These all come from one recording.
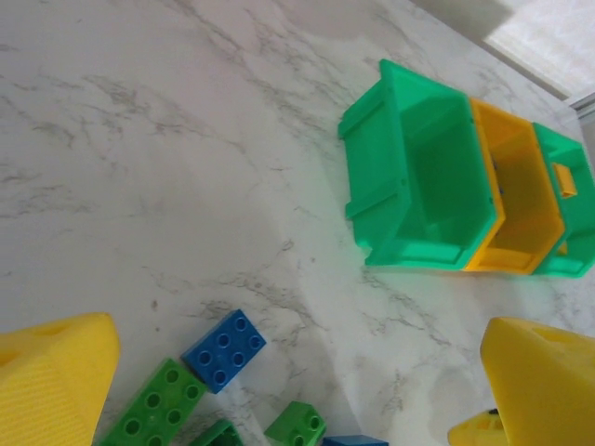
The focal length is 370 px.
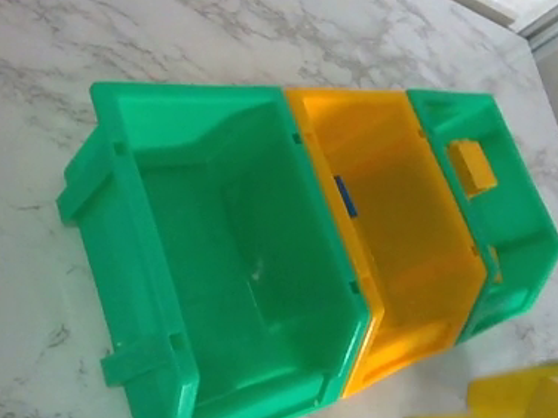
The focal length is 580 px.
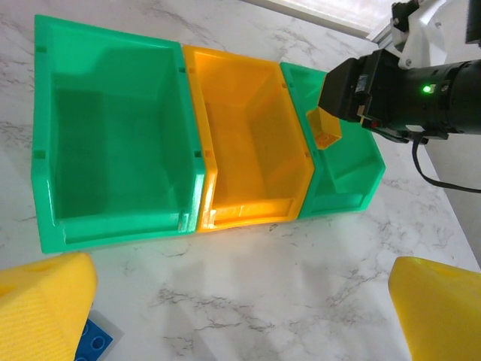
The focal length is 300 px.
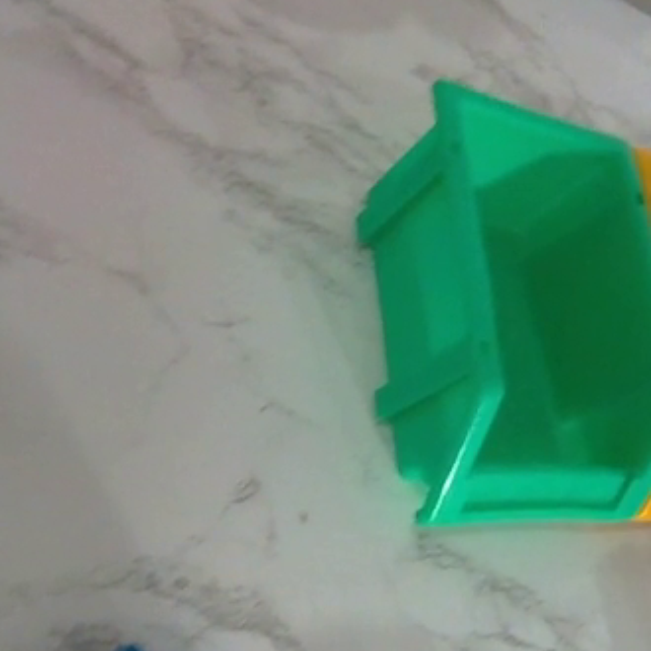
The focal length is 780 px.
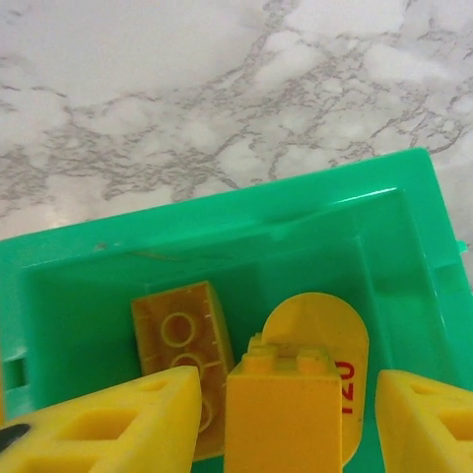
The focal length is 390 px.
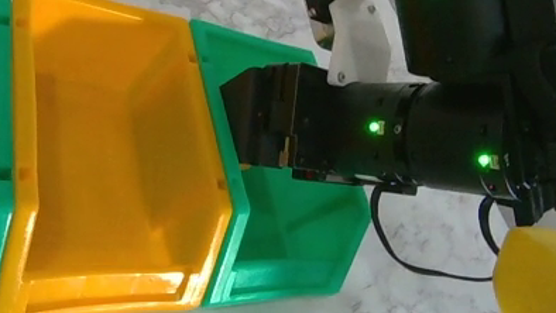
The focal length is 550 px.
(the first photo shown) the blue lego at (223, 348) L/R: left
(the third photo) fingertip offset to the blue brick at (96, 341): left: 10.8 cm, then down: 13.9 cm, then forward: 5.9 cm
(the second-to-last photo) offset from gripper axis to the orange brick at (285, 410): left: 0.1 cm, then down: 1.4 cm
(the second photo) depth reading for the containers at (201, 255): 35.6 cm
